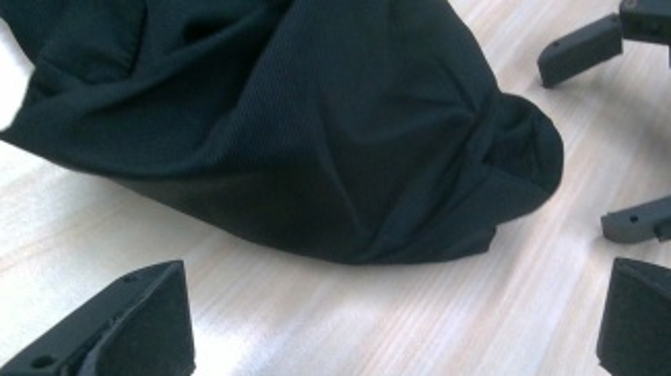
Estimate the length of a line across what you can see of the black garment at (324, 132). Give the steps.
True span ≈ 16.7 cm
Edge pixels: (1, 132), (556, 132)
Span in the image = 556 - 1 = 555 px
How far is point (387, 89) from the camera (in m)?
0.137
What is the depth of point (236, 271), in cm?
15.5
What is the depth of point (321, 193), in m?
0.122
